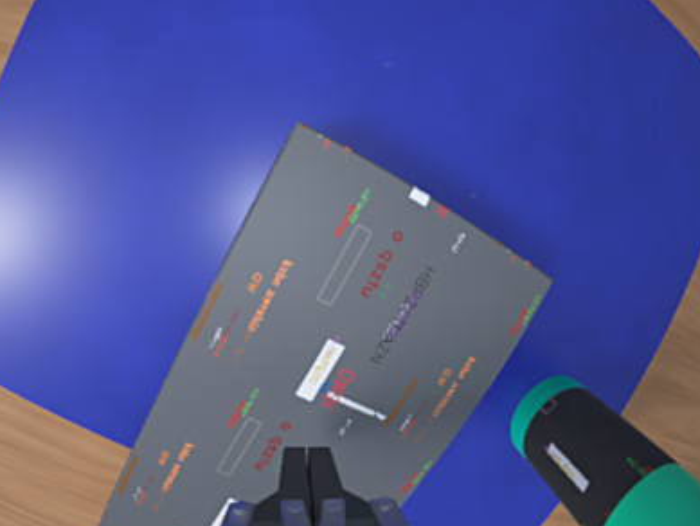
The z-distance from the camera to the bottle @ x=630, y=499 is 14.4 cm.
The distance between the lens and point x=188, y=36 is 16.8 cm.
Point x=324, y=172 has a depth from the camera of 15.4 cm.
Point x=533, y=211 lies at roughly 21.3 cm from the camera.
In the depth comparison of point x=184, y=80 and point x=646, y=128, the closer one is point x=184, y=80.
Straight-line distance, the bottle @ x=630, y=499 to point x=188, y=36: 25.8 cm.
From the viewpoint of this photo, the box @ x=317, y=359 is 16.7 cm away.
